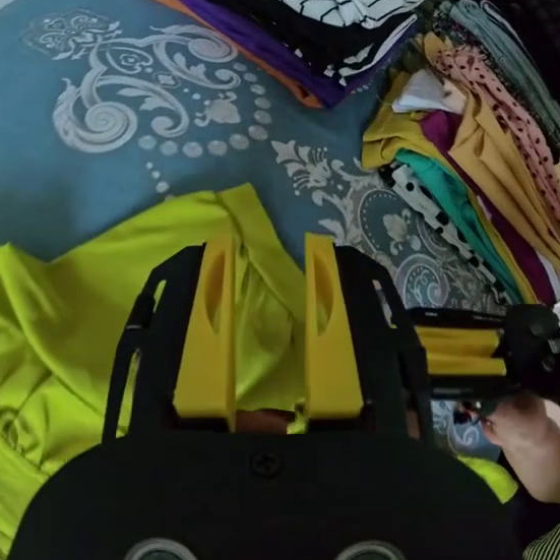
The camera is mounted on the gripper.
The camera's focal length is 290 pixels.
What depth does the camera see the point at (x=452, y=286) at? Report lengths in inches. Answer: ~14.9 inches
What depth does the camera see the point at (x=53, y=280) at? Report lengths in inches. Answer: ~7.9 inches
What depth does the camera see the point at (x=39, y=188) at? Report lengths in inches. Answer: ~8.3 inches
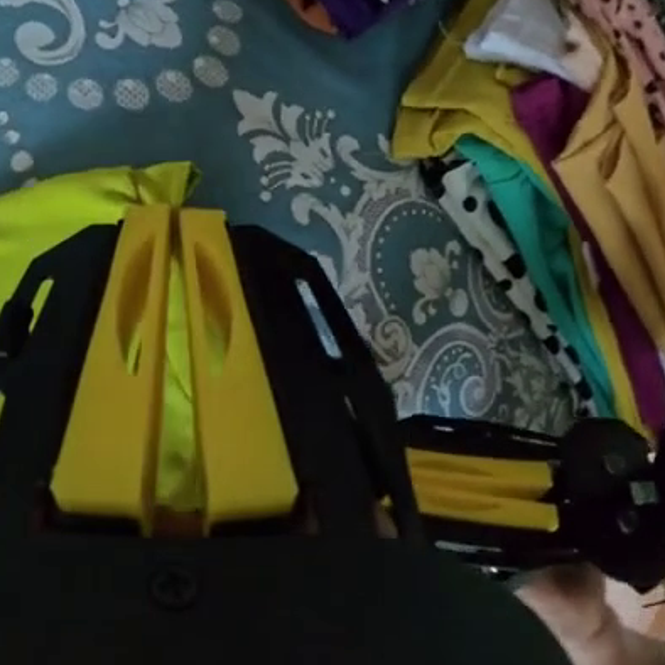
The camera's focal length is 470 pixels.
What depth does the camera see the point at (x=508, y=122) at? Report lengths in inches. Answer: ~12.2 inches
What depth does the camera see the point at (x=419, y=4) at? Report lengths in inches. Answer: ~14.5 inches
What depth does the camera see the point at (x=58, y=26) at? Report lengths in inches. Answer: ~8.0 inches
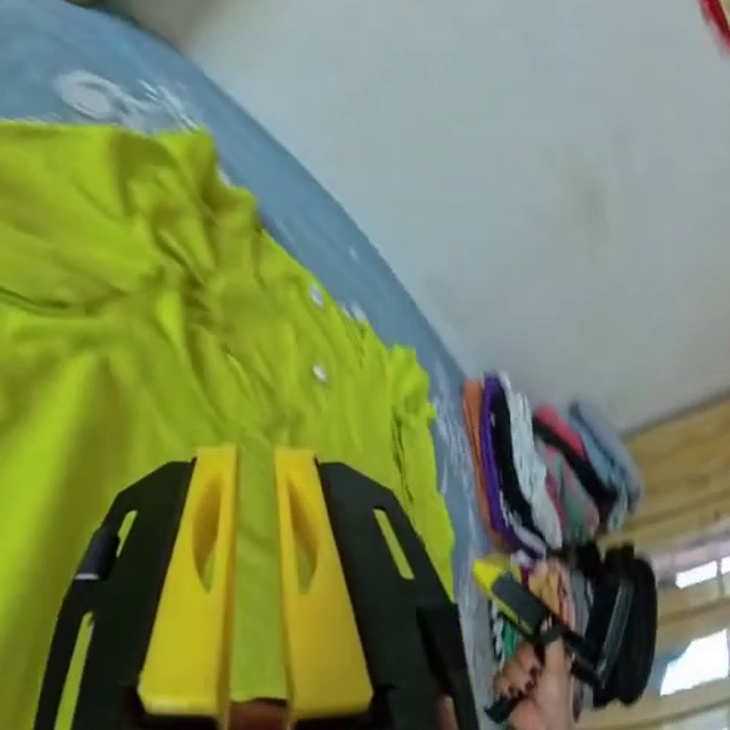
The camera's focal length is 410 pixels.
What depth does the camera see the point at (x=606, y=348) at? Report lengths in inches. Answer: ~54.6 inches
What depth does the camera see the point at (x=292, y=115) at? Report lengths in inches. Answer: ~30.8 inches
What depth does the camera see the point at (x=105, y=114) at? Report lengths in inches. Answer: ~14.7 inches
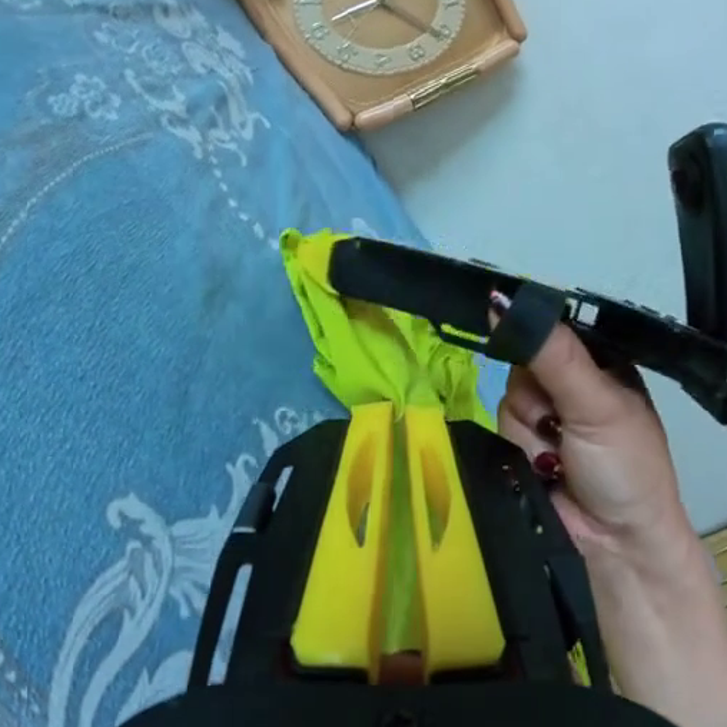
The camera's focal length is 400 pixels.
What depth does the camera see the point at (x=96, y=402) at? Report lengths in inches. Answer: ~5.2 inches
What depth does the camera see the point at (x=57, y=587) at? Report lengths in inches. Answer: ~3.5 inches
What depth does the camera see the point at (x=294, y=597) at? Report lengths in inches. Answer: ~2.6 inches
